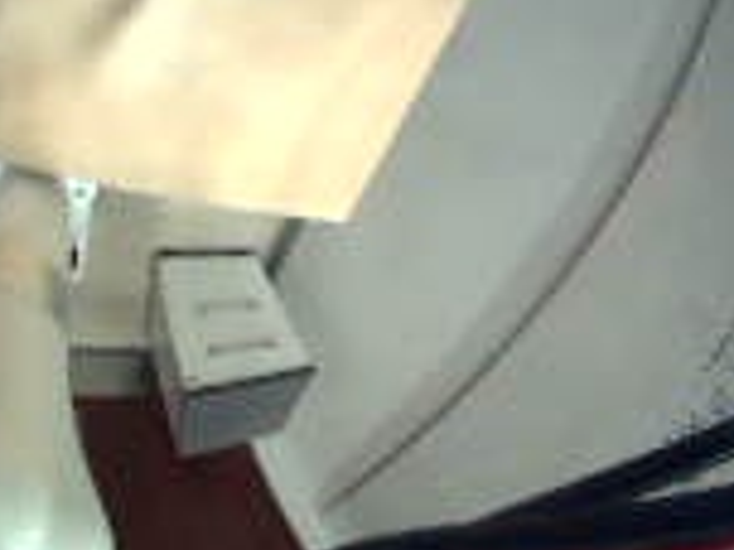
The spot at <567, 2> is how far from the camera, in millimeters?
roughly 557 millimeters
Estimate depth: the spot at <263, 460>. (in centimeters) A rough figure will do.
roughly 146 centimeters
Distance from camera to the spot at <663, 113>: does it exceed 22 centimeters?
yep
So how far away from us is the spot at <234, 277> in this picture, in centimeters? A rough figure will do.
roughly 123 centimeters
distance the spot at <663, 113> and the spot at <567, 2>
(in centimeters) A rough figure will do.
roughly 32 centimeters
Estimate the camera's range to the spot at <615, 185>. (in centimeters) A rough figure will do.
roughly 59 centimeters
